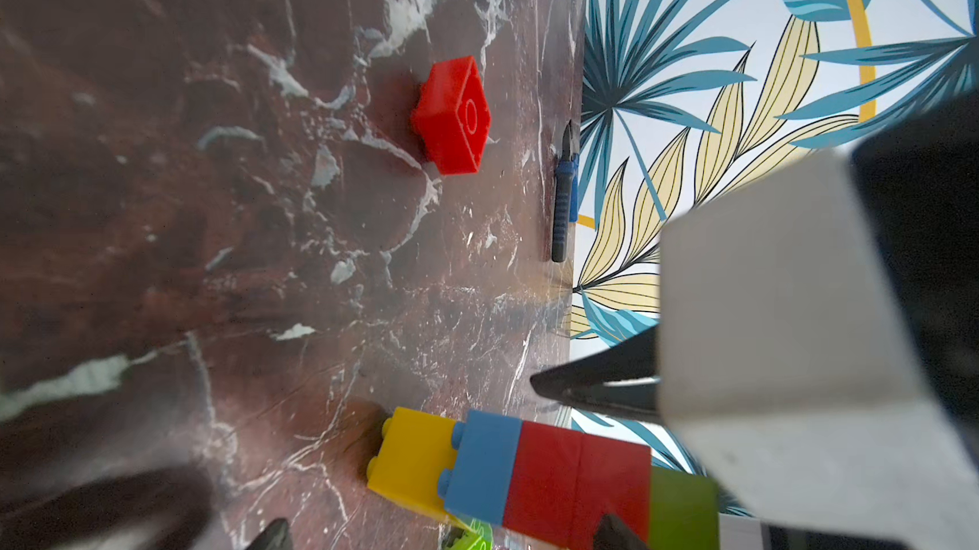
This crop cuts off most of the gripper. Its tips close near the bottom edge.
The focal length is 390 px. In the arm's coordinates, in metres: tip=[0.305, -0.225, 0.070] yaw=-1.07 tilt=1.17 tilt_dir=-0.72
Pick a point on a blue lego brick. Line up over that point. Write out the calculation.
Blue lego brick: at (472, 487)
Where the gripper would land: (282, 479)
Offset right in the image ~ 0.026 m
Offset up in the image ~ -0.004 m
Image right, in the arm's axes = (cos(yaw), sin(yaw)) = (cos(-1.07), sin(-1.07)) = (0.480, -0.877)
Image up, in the arm's axes = (-sin(yaw), cos(yaw)) = (0.877, 0.480)
Move = offset right * image right + offset up * image up = 0.026 * (0.480, -0.877) + (-0.004) * (0.877, 0.480) = (0.009, -0.025) m
New position = tip + move = (0.305, -0.225) + (0.009, -0.025) = (0.314, -0.250) m
Distance to move = sqrt(0.009**2 + (-0.025)**2) = 0.027 m
Lined up already (within 0.02 m)? 0.027 >= 0.02, so no
